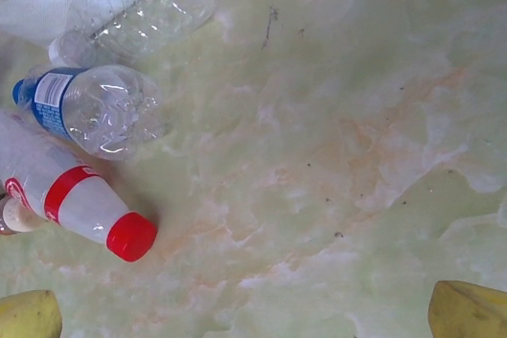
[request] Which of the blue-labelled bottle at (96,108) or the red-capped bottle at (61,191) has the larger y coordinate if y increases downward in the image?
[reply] the red-capped bottle
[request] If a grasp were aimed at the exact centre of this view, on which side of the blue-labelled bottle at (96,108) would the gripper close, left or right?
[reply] right
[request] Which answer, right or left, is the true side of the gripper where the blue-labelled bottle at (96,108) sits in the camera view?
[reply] left
